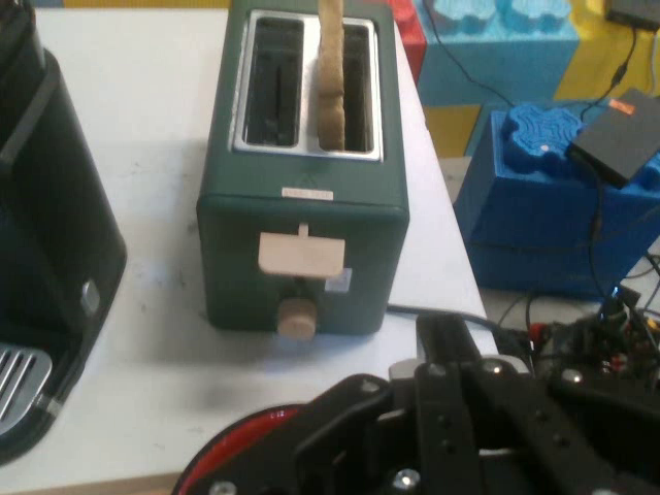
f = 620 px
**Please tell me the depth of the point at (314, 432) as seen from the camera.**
around 11.9 cm

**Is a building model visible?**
no

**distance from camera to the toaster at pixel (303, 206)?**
around 36.2 cm

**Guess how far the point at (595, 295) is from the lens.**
around 118.3 cm

